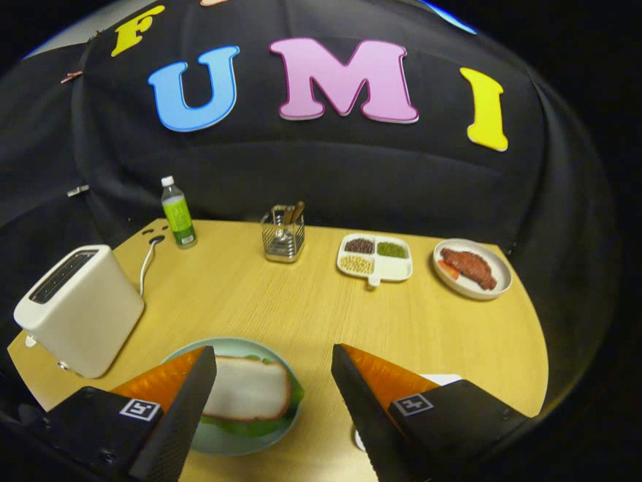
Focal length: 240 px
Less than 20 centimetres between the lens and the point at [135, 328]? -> Nope.
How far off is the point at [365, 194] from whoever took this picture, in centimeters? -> 64.3 centimetres.
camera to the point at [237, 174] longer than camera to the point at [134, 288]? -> Yep.
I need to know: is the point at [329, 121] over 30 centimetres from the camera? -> Yep.
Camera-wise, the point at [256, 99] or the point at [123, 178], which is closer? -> The point at [256, 99].
